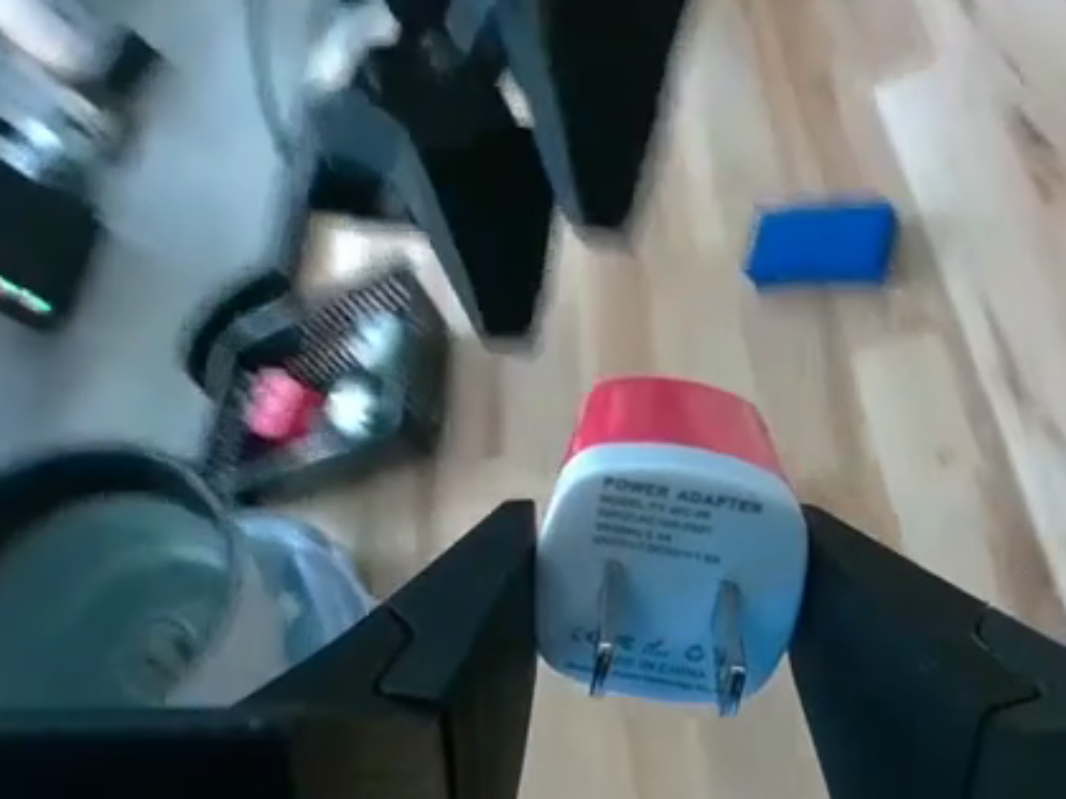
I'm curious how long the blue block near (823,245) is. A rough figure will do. 6 cm
